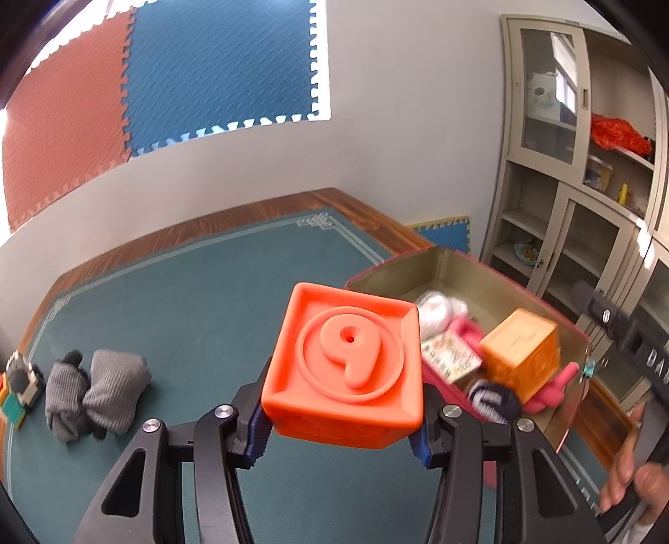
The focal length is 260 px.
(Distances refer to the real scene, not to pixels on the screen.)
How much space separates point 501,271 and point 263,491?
1.79 metres

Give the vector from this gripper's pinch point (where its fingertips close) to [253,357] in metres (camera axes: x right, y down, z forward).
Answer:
(-0.089, 0.032, 0.126)

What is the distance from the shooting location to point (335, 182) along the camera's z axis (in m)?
0.76

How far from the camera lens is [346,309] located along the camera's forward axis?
0.10 m

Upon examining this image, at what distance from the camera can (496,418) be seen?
0.425ft

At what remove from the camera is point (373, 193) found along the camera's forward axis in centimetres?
84.1

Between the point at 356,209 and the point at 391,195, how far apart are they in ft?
1.18

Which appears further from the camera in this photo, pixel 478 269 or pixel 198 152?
pixel 198 152

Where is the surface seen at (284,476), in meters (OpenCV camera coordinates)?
(-0.042, 0.141, 0.161)

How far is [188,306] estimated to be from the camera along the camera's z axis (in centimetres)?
32.2

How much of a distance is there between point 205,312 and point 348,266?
217 mm

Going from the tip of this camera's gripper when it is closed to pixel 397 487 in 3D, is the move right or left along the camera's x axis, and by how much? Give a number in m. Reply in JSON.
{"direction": "right", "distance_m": 0.045}

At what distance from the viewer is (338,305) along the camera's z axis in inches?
3.99

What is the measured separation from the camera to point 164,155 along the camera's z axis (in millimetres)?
494

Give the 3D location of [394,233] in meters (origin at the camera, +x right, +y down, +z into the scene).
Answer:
(0.108, -0.119, 0.484)

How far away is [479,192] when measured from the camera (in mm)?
1064

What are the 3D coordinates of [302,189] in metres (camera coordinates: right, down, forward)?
(-0.108, -0.319, 0.733)

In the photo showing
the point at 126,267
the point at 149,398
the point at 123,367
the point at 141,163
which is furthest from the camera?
the point at 141,163

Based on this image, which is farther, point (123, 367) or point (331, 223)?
point (331, 223)

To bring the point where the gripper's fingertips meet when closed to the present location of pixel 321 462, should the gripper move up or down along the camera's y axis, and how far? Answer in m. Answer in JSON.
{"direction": "down", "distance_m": 0.097}

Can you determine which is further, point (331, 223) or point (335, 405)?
point (331, 223)

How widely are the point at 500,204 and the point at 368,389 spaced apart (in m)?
1.46

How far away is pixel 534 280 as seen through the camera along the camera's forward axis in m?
1.05

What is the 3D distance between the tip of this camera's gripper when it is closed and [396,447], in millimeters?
112

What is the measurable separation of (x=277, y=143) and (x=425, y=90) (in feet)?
1.87

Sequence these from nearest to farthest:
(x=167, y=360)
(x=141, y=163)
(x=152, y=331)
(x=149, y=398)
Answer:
(x=149, y=398)
(x=167, y=360)
(x=152, y=331)
(x=141, y=163)

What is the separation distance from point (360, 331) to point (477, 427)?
0.175ft
